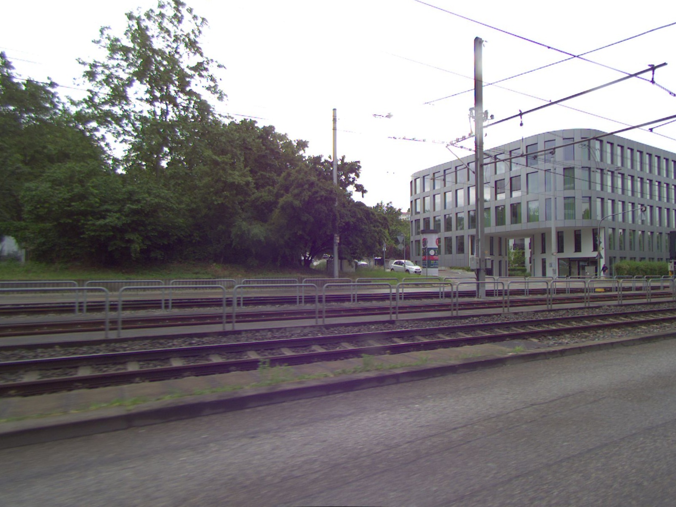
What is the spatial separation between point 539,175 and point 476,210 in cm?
4005

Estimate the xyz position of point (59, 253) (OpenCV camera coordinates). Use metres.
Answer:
(-16.09, 0.00, 24.10)

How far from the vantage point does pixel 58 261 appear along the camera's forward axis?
2353 cm

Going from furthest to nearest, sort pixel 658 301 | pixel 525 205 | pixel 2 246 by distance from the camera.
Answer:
1. pixel 525 205
2. pixel 2 246
3. pixel 658 301

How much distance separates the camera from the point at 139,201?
74.6ft

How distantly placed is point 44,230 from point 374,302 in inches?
799

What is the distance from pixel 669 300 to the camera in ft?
57.2

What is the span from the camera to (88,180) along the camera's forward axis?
72.8ft

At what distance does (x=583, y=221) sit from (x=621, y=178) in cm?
1001

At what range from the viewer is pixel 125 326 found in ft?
27.7

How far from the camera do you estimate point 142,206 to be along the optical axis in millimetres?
23098

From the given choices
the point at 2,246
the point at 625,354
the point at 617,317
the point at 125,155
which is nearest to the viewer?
the point at 625,354

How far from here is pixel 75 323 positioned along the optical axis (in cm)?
991

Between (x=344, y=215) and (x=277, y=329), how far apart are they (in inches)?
763

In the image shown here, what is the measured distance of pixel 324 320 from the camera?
32.2 ft

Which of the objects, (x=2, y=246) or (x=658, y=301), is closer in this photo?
(x=658, y=301)

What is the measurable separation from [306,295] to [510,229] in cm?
4942

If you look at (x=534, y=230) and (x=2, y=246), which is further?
(x=534, y=230)

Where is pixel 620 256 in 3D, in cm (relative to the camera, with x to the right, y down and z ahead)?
(3160, 34, 4641)

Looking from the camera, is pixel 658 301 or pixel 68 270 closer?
pixel 658 301

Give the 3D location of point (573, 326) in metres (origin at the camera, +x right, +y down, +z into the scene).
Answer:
(5.85, 1.74, 10.29)

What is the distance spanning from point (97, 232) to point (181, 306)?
11567 millimetres

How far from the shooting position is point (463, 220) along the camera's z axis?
63.3 metres
